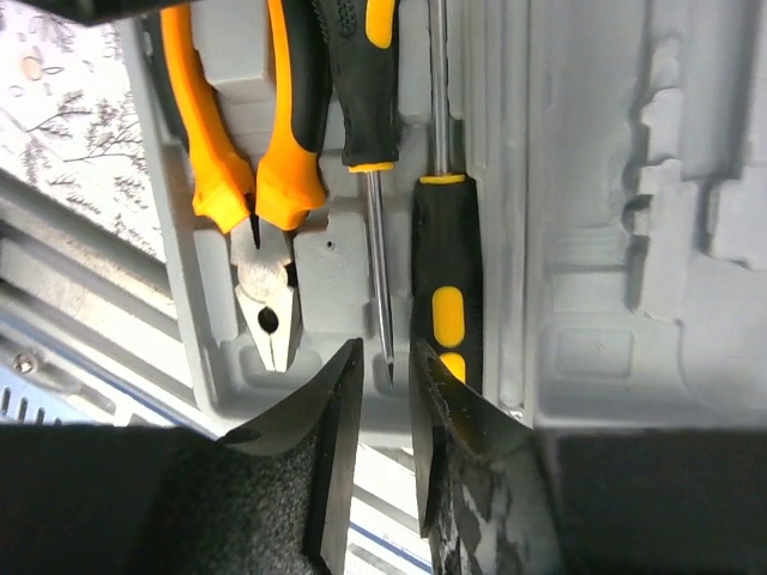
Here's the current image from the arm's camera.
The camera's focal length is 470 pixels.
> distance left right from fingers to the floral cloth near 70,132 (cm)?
13 centimeters to the left
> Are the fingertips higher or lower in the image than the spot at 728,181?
lower
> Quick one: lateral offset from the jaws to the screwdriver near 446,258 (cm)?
2 centimeters to the right
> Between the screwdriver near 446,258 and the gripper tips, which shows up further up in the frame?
the screwdriver near 446,258
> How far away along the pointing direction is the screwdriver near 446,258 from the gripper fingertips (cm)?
2 centimeters
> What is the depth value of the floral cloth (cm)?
19 centimeters
